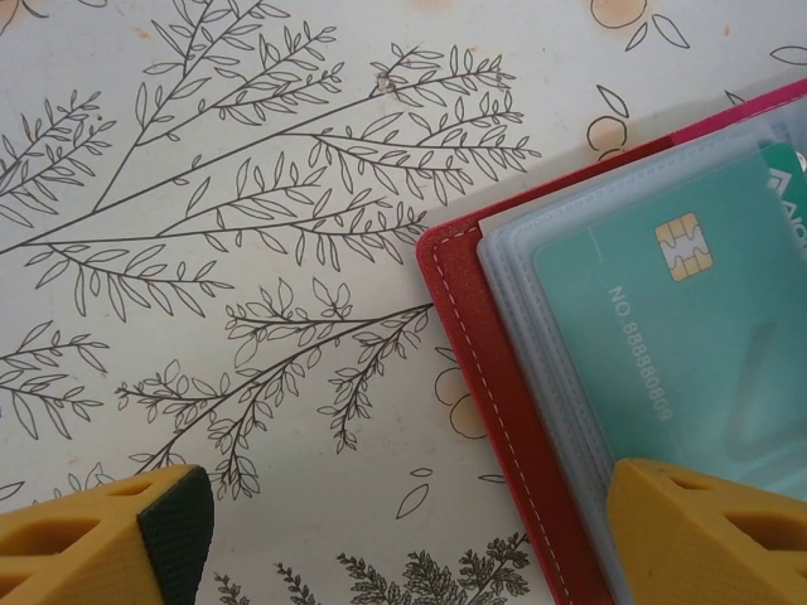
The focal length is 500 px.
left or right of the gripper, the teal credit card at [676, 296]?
right
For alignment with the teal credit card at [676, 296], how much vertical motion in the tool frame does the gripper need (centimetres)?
up by 3.2 cm
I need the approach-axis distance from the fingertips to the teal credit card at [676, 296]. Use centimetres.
1.6 cm
